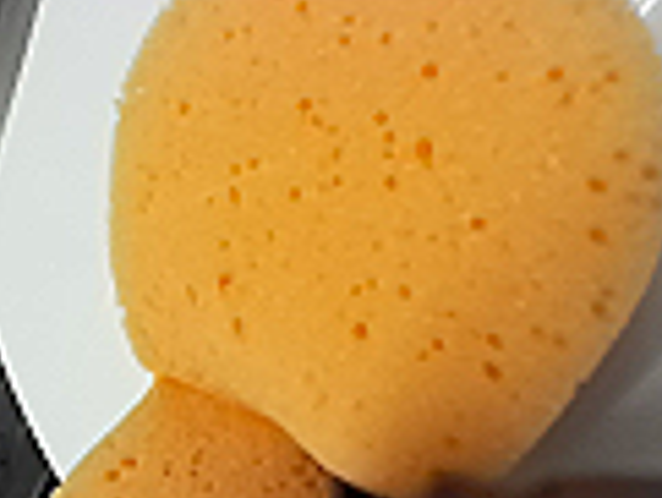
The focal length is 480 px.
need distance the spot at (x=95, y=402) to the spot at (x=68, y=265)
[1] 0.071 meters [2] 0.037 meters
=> 1
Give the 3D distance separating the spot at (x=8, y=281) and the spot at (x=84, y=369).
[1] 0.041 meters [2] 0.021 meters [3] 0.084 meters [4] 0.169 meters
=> 3
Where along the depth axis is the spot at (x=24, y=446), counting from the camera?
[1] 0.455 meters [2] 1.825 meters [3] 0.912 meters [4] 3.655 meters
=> 3
